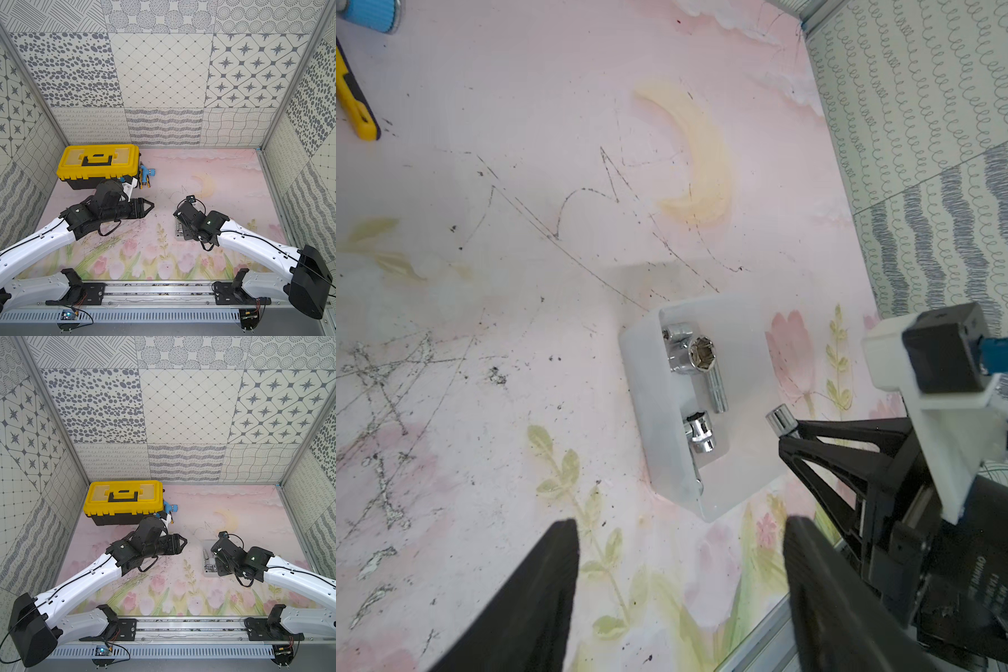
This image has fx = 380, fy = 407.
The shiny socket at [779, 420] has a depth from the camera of twenty-eight centimetres.
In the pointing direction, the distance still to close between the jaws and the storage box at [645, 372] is eighteen centimetres.
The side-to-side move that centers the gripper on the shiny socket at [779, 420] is seven centimetres right.
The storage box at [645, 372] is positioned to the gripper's left.
